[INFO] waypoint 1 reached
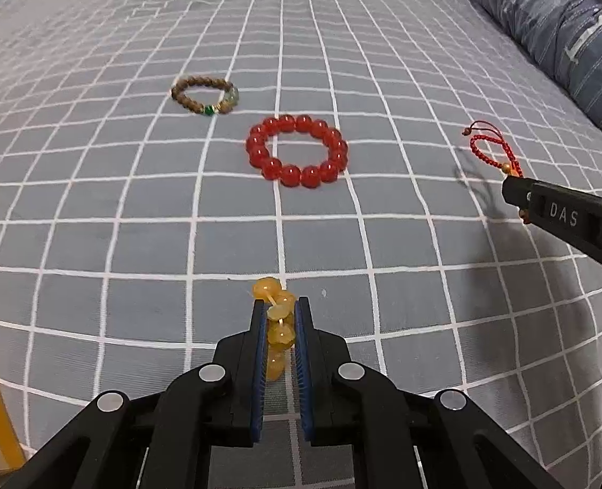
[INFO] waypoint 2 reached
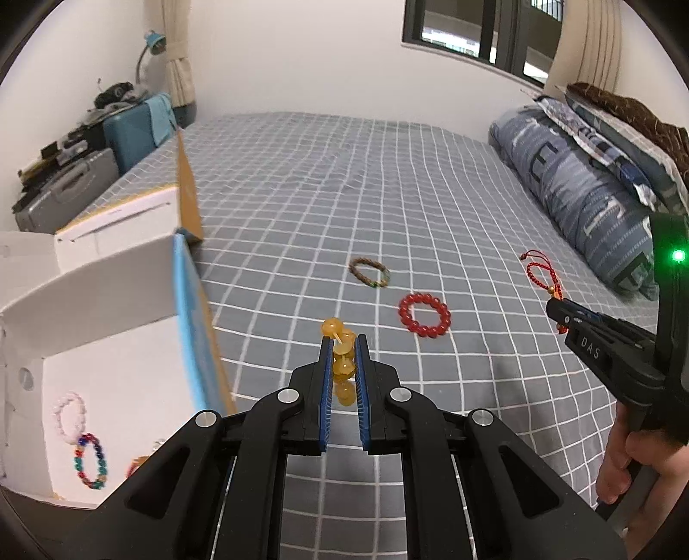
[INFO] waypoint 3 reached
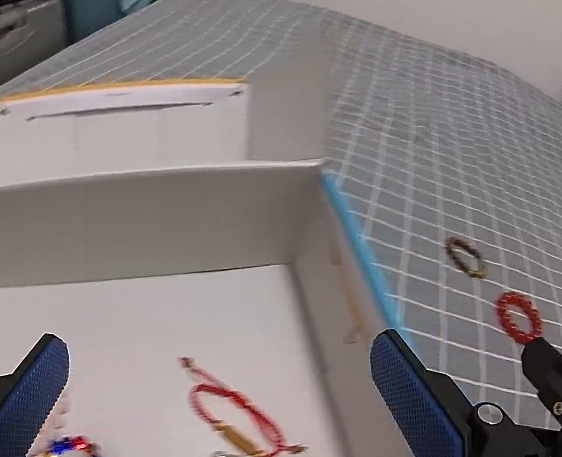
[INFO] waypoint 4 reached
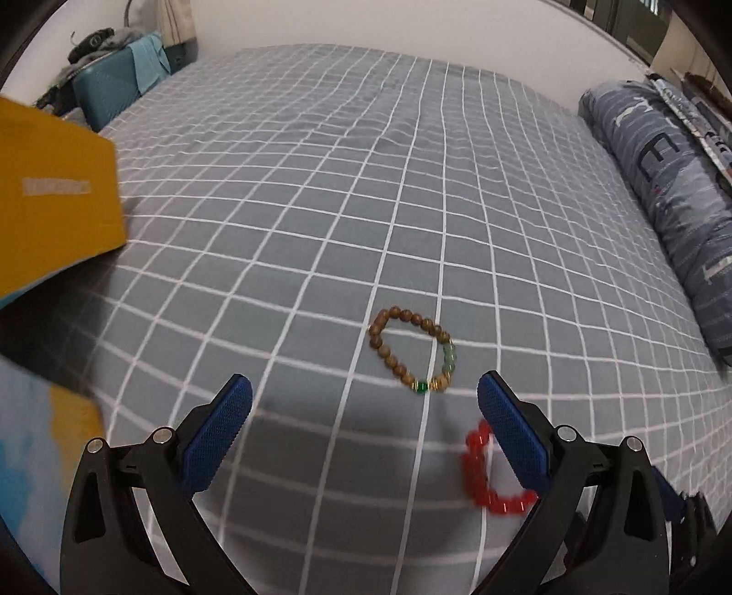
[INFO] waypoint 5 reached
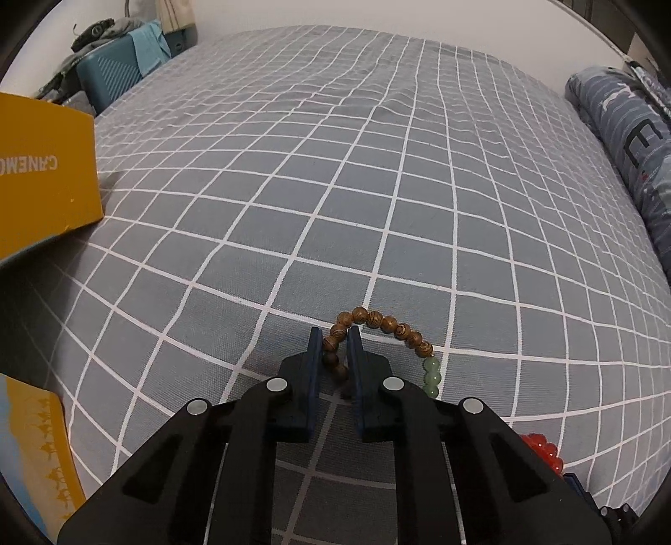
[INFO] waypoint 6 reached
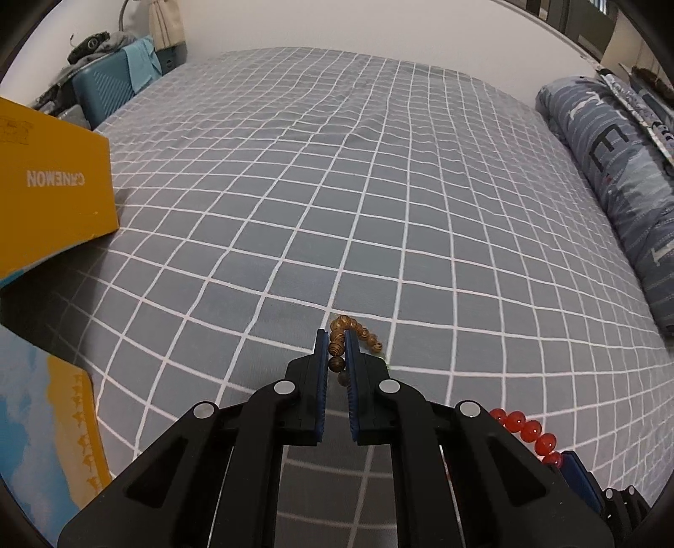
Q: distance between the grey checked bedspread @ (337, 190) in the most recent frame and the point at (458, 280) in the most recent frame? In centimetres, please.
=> 15.9 centimeters
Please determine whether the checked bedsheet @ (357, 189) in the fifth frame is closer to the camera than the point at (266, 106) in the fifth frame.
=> yes
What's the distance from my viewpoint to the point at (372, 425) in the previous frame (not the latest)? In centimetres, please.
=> 6.1 centimeters
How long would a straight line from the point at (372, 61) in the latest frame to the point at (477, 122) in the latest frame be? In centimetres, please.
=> 40.2 centimeters
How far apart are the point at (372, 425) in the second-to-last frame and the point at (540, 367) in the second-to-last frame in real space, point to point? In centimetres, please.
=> 12.9 centimeters
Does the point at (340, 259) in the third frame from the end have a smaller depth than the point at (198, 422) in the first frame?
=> no
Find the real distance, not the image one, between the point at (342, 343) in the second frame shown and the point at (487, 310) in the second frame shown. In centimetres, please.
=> 31.5 centimeters
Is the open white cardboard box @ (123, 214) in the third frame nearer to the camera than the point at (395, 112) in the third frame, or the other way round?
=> the open white cardboard box @ (123, 214) in the third frame
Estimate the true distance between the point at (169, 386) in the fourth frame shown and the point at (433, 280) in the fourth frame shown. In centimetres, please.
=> 20.8 centimeters
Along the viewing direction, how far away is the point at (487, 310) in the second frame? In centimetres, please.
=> 35.0 centimeters
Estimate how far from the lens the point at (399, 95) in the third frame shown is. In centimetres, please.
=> 79.6 centimeters
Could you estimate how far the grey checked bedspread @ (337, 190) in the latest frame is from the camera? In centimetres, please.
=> 27.5 centimeters
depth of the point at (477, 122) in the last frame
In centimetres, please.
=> 47.4 centimeters
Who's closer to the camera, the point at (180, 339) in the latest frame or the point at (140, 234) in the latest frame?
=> the point at (180, 339) in the latest frame
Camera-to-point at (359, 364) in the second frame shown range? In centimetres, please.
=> 9.6 centimeters
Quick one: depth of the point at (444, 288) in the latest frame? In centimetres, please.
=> 20.8 centimeters
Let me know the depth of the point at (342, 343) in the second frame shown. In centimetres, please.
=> 12.0 centimeters
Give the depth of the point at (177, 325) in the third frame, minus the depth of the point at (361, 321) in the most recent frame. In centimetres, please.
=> 10.7 centimeters
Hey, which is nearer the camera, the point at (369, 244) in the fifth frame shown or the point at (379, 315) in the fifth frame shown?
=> the point at (379, 315) in the fifth frame shown
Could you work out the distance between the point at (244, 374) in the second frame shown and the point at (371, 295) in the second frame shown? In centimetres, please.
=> 19.2 centimeters
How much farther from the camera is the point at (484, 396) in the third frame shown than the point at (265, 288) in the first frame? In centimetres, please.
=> 16.9 centimeters
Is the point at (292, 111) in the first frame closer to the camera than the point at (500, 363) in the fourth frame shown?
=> no
